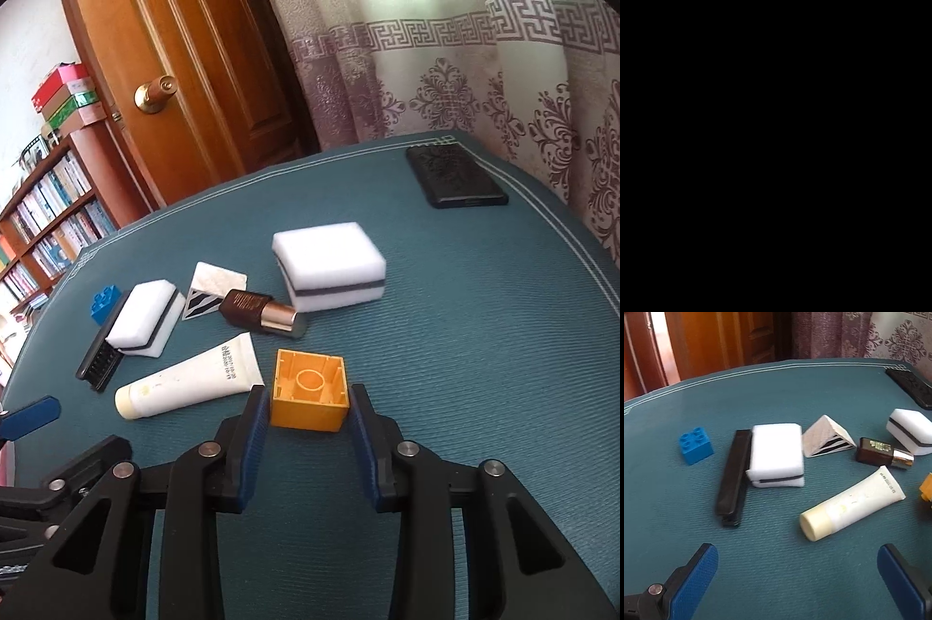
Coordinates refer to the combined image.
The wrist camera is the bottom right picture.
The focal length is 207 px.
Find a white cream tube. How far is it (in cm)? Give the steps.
Pixel: (851, 505)
Opposite edges: (842, 492), (858, 521)
Size in pixels = sqrt((858 - 842)^2 + (521 - 492)^2) = 33 px
Actual size: about 2.6 cm
Depth = focal length * actual size / size in pixels = 207 * 2.6 / 33 = 16.3 cm
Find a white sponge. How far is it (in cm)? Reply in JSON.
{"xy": [777, 455], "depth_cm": 17.0}
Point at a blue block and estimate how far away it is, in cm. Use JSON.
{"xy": [696, 448], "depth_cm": 19.1}
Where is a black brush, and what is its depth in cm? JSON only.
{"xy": [733, 477], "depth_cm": 15.8}
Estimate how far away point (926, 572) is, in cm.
13.3
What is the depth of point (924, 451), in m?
0.188
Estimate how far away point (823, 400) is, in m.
0.280
